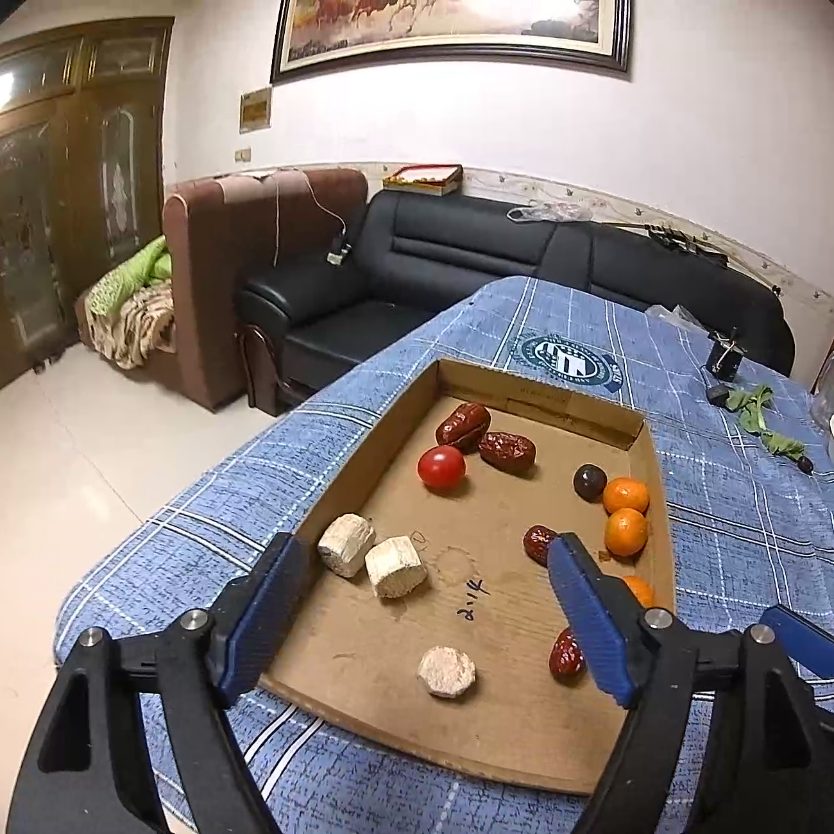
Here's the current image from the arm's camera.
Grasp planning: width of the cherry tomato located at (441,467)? about 32 millimeters
